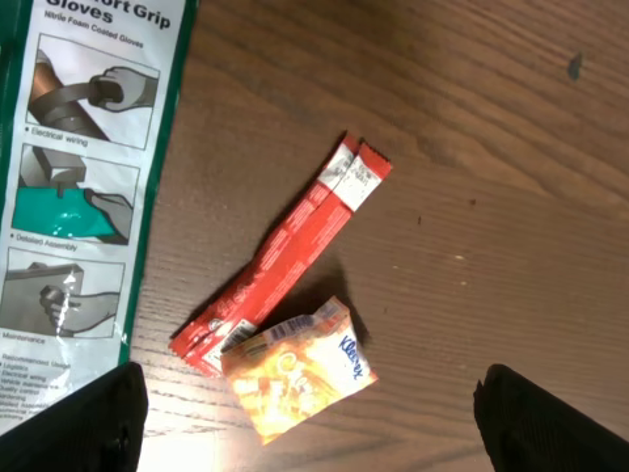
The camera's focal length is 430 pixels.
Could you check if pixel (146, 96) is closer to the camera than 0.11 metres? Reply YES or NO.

NO

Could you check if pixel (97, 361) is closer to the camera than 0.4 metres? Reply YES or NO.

YES

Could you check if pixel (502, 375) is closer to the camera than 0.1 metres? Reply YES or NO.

YES

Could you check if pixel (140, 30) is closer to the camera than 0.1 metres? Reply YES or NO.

NO

